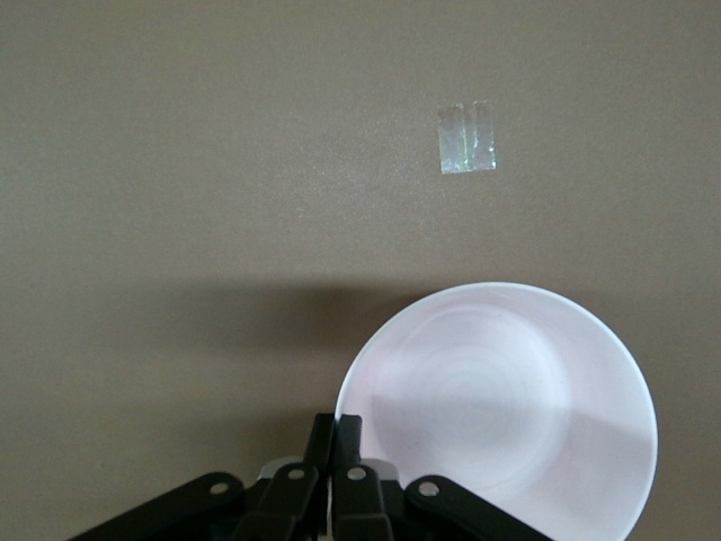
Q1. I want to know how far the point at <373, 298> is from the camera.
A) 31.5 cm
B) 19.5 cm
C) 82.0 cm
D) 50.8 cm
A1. B

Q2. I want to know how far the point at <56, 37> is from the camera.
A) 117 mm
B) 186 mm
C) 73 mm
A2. B

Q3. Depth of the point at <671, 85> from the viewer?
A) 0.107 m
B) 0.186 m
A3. B

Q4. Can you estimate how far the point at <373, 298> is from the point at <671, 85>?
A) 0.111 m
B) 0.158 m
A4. B

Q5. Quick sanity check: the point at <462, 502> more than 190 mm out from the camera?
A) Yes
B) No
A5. B

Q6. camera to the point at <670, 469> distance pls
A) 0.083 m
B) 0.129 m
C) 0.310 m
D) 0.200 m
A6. D

